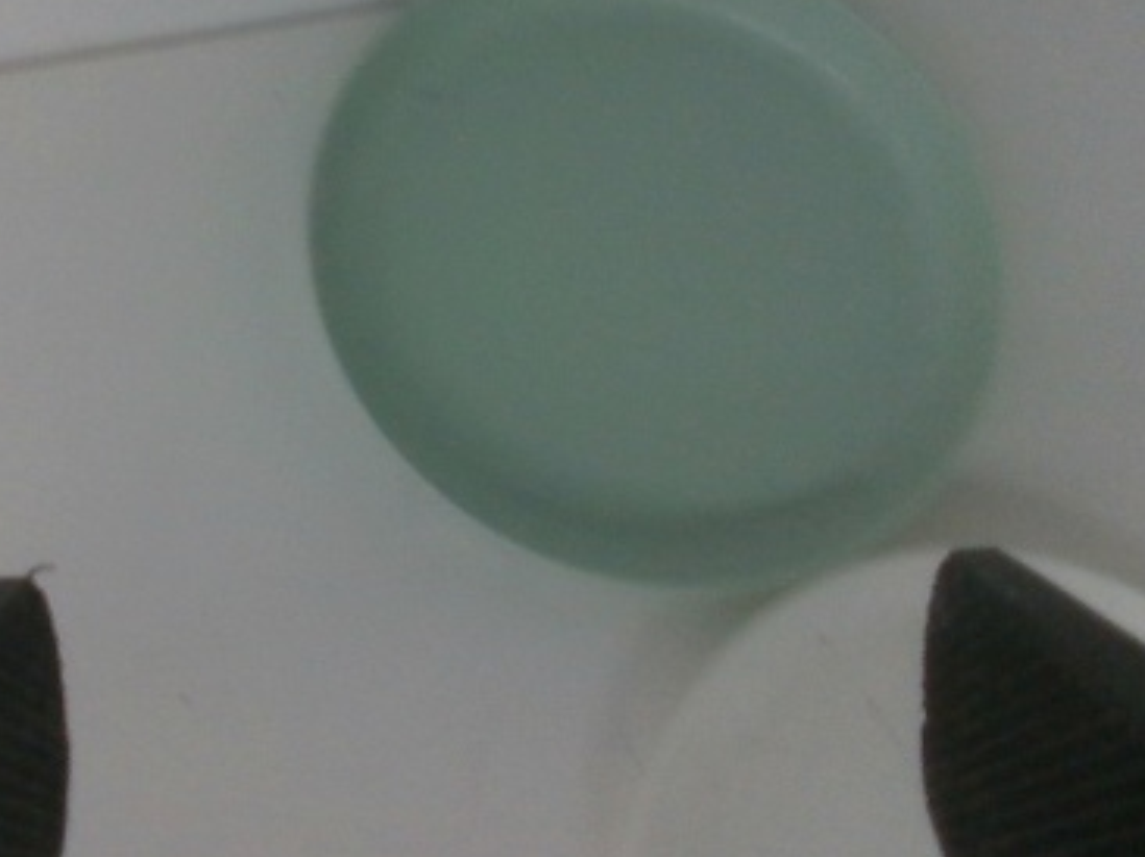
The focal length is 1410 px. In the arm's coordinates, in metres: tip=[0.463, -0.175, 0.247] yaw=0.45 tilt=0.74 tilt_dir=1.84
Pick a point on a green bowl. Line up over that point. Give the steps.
Green bowl: pixel (652, 248)
Where the gripper would land: (323, 787)
Offset right in the image ≈ 0.097 m
Offset up in the image ≈ 0.148 m
Image right, in the arm's axes = (cos(yaw), sin(yaw)) = (cos(0.45), sin(0.45)) = (0.900, 0.435)
Image up, in the arm's axes = (-sin(yaw), cos(yaw)) = (-0.435, 0.900)
Move = offset right × image right + offset up × image up = 0.097 × (0.900, 0.435) + 0.148 × (-0.435, 0.900) = (0.023, 0.175) m
New position = tip + move = (0.463, -0.175) + (0.023, 0.175) = (0.486, 0.000) m
Distance to move = √(0.023² + 0.175²) = 0.177 m
Lined up to begin with (within 0.02 m)? 0.177 ≥ 0.02, so no
